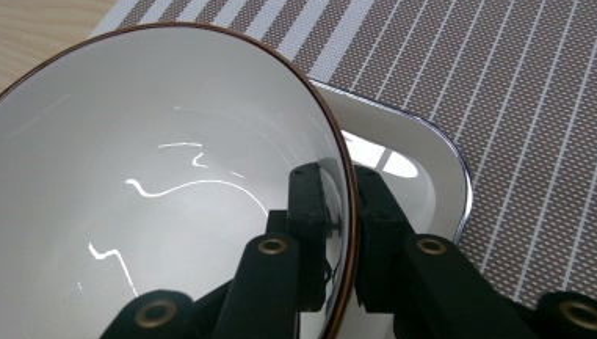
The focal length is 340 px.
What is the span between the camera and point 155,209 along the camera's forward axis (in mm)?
131

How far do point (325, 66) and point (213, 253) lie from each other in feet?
0.335

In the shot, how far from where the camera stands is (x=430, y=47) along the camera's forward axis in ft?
0.530

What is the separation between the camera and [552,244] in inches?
4.80

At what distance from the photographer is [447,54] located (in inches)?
6.25

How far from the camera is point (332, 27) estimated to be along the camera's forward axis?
17.6cm

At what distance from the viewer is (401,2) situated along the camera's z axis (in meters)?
0.175

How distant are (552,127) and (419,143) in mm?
57

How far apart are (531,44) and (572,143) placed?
0.051m

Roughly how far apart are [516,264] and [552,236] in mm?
17

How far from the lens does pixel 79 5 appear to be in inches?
8.66

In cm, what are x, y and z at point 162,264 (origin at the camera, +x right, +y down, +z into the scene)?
(-5.1, 3.5, 12.8)

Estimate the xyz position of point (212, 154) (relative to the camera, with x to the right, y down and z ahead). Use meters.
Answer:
(-0.032, -0.006, 0.127)

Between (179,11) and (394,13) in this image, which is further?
(179,11)

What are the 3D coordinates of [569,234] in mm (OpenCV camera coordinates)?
(99, 24, 122)

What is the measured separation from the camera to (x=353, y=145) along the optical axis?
14.8 cm

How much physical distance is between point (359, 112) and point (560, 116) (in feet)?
0.273

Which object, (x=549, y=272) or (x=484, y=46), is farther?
(x=484, y=46)

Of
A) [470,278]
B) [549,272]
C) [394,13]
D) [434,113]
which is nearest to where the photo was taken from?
[470,278]

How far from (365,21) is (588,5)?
3.99 inches

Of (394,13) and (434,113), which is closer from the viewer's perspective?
(434,113)

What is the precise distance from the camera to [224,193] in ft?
0.431

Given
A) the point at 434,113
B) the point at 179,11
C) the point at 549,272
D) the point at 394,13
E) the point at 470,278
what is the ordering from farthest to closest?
1. the point at 179,11
2. the point at 394,13
3. the point at 434,113
4. the point at 549,272
5. the point at 470,278
